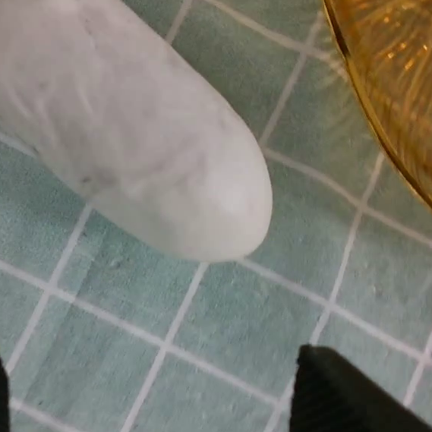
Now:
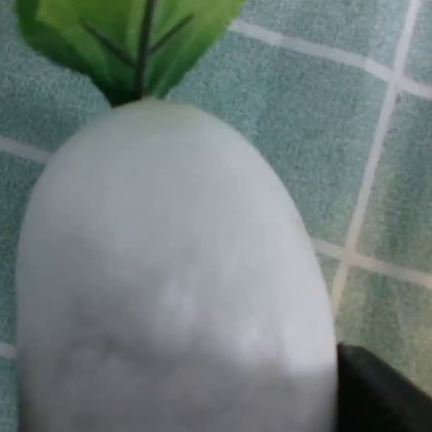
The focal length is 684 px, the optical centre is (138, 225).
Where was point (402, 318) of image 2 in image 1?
out of view
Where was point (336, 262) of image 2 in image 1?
out of view
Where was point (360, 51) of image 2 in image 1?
out of view
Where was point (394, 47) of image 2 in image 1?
out of view
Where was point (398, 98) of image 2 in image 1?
out of view
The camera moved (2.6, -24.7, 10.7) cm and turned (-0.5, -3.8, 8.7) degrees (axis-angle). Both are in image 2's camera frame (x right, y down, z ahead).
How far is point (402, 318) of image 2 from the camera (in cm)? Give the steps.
Match in image 1: out of view, so can't triangulate
Estimated depth ≈ 15.1 cm
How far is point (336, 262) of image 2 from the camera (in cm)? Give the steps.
Match in image 1: out of view, so can't triangulate
Estimated depth ≈ 15.0 cm
